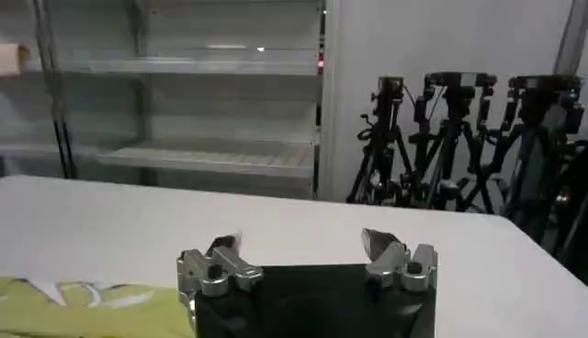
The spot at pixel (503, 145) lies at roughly 1.23 m from the camera.
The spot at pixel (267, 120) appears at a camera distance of 1.48 m.
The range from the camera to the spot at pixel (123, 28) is 1.37 m.
